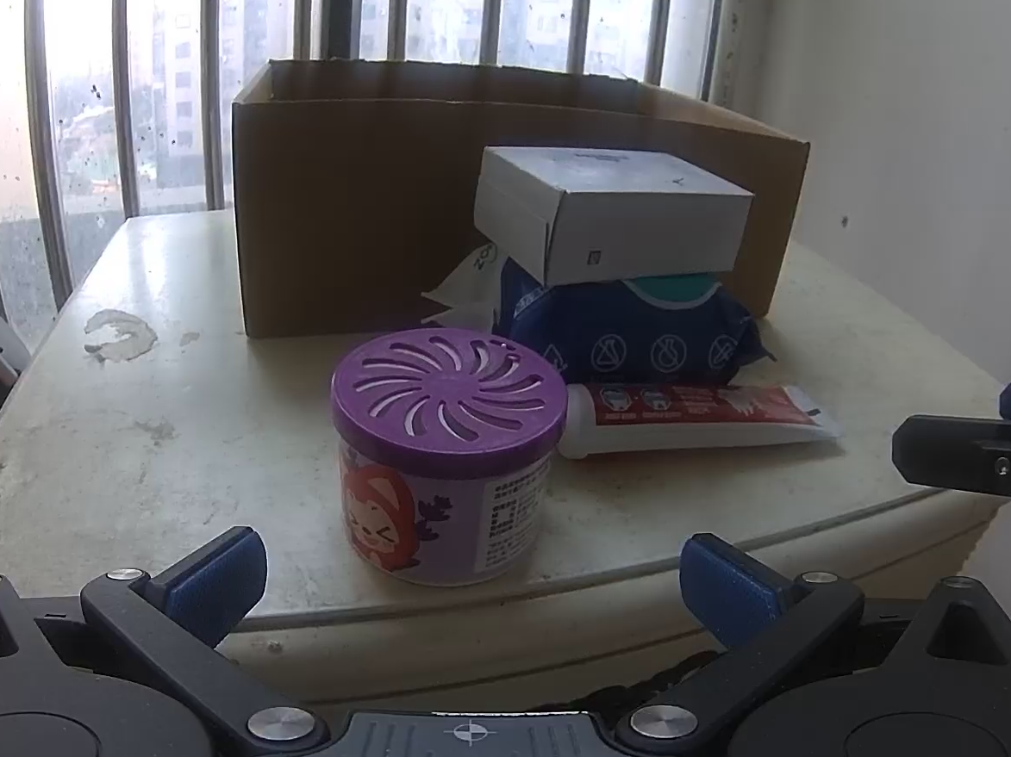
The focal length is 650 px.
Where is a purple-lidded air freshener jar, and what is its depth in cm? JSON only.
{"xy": [450, 418], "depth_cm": 15.0}
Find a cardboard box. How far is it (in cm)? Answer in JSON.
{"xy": [574, 216], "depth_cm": 19.2}
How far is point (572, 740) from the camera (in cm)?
5.7
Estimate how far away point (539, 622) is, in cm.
16.2
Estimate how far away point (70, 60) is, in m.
0.69
